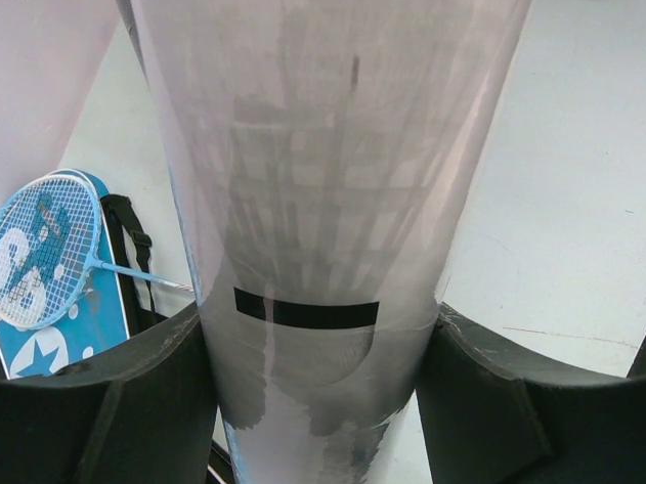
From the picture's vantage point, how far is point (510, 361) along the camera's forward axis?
0.08m

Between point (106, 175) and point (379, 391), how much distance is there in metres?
0.54

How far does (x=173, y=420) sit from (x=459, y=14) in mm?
91

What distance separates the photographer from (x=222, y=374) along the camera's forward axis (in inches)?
4.00

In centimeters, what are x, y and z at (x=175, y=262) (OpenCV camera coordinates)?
(-16.1, 2.2, 43.7)

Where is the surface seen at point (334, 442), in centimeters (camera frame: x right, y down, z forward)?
(0.3, 5.2, 10.3)

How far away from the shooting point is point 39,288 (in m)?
0.50

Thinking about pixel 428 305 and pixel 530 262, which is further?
pixel 530 262

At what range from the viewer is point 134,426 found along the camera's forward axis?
0.07 meters

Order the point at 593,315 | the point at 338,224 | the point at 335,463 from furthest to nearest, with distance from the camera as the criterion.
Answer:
the point at 593,315, the point at 335,463, the point at 338,224

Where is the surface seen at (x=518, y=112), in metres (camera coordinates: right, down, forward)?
(0.145, -0.097, 0.295)

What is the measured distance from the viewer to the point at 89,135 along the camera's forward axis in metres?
0.56

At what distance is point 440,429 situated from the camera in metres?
0.10

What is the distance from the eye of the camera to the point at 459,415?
0.290 ft

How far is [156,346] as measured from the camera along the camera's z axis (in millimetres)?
87

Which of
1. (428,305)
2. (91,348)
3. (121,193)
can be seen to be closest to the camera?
(428,305)

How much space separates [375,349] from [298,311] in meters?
0.02

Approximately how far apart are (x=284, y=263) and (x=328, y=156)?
0.02m

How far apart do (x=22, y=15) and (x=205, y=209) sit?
633 mm

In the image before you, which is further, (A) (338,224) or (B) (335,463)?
(B) (335,463)

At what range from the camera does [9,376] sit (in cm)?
49.3
